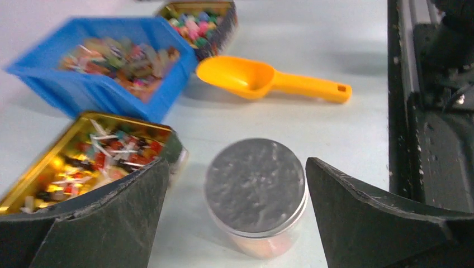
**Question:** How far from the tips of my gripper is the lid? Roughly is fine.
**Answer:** 2 inches

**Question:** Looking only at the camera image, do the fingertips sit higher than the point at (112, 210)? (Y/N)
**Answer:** Y

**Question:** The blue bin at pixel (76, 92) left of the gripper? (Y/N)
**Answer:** Y

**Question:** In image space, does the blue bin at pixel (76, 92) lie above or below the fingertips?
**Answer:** above

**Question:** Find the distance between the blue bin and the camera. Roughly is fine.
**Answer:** 14 inches

